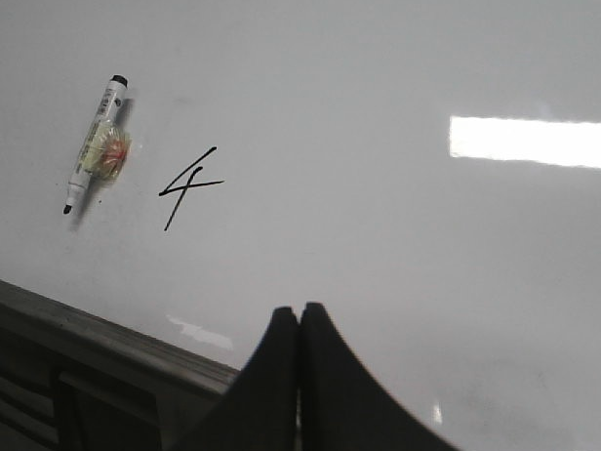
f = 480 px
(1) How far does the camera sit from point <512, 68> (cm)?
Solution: approximately 31.9 cm
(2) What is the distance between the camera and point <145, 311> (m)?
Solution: approximately 0.369 m
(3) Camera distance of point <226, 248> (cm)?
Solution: approximately 36.1 cm
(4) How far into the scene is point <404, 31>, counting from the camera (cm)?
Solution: approximately 36.1 cm
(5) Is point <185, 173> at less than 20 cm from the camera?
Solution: nope
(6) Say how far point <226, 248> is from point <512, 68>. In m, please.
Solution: approximately 0.236 m
